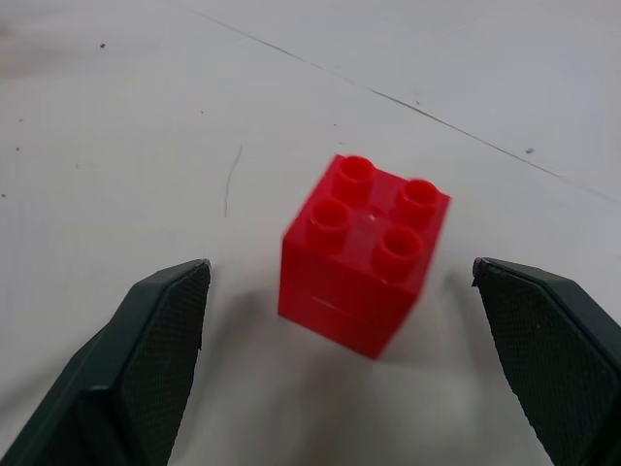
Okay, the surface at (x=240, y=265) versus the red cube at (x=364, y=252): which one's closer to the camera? The red cube at (x=364, y=252) is in front.
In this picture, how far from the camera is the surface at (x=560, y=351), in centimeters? Estimated at 6.7 cm.
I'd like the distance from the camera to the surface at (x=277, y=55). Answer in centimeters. It's about 19.0 cm away.
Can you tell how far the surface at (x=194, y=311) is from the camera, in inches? The surface at (x=194, y=311) sits about 3.3 in away.
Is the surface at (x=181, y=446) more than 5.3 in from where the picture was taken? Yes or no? No.
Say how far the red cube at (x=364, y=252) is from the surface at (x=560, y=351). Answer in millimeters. About 39 mm.
